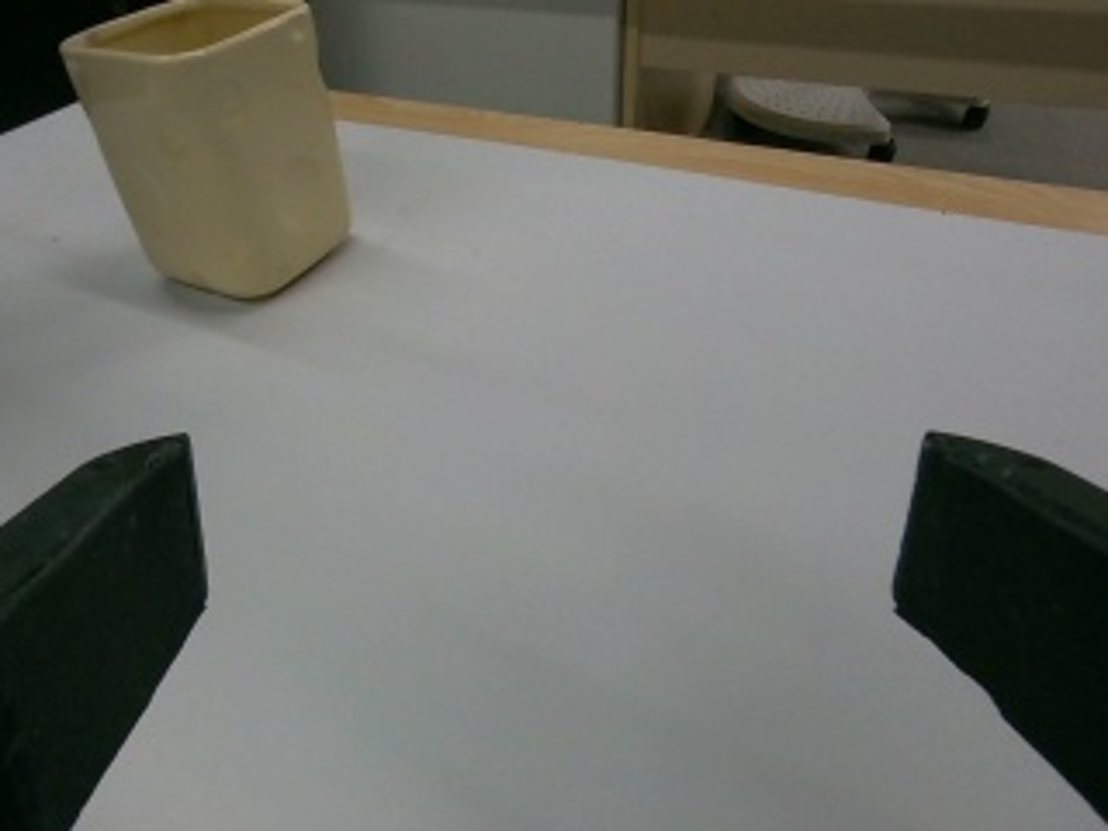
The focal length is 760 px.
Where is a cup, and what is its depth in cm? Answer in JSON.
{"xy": [192, 74], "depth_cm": 27.3}
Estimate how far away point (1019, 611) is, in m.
0.077
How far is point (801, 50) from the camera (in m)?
1.277
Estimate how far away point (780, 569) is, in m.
0.214
